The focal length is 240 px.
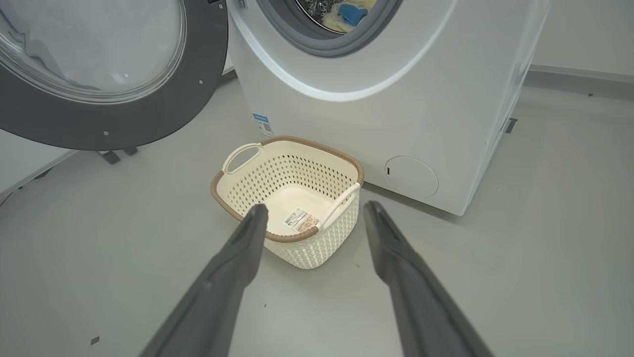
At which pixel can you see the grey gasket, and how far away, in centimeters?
(317, 44), 42.3 centimeters

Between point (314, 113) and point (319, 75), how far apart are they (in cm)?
7.9

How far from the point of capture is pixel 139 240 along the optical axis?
1.940 ft

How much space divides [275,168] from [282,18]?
311 mm

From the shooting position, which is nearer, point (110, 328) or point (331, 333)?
point (331, 333)

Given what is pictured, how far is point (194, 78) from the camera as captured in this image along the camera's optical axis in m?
0.47

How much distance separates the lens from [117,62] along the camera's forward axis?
1.216 ft

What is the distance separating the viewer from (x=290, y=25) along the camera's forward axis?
448 mm

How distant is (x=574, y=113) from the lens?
0.64 m

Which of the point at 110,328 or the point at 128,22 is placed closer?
the point at 128,22

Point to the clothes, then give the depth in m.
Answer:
(347,12), 0.489 m

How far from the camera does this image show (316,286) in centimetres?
42.8

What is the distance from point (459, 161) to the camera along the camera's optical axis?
1.223 feet

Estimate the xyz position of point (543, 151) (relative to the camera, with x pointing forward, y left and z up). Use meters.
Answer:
(0.565, -0.546, 0.058)

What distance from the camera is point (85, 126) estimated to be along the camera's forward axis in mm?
393

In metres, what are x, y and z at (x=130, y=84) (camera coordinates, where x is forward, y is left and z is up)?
(0.397, 0.305, 0.152)

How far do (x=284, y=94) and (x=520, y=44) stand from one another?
1.346ft

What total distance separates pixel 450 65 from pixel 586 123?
630 millimetres

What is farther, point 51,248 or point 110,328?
point 51,248

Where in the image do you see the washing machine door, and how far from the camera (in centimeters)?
[74,124], 38.2 centimeters
